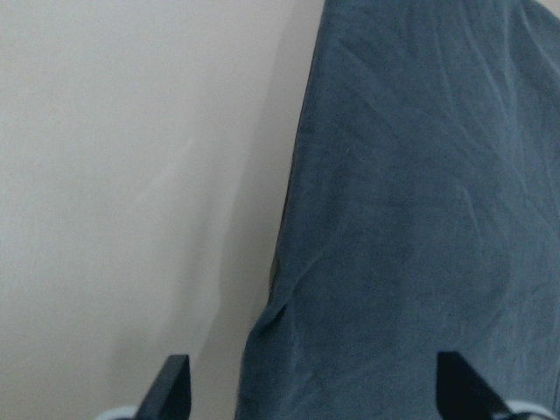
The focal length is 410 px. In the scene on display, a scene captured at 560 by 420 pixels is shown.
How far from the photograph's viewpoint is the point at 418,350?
27.2 centimetres

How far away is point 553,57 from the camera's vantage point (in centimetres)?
37.4

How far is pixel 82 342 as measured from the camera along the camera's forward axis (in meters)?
0.19

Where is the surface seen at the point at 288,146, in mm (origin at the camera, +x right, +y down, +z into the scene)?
(5, -41, 252)

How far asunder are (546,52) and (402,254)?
0.26 metres

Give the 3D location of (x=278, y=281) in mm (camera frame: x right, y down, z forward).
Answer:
(-1, 40, 238)

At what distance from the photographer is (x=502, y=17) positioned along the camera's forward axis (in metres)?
0.36

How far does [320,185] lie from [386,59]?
0.367ft

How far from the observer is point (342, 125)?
273mm

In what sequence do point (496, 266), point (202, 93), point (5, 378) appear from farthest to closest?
point (496, 266) → point (202, 93) → point (5, 378)

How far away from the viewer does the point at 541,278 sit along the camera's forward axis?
34.4 cm

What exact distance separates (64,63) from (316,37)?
0.532ft

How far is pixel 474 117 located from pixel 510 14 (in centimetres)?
11.8

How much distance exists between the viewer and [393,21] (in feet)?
0.98

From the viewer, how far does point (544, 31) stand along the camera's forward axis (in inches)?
14.79

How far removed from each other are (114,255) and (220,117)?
0.319 ft

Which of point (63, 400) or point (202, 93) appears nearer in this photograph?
point (63, 400)

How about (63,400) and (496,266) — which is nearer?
(63,400)

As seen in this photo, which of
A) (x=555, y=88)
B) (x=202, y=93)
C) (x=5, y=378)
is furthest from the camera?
(x=555, y=88)

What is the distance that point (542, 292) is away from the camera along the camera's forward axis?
34.2cm

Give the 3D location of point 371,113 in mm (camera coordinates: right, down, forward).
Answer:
(63, -69, 282)

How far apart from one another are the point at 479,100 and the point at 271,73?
7.22 inches
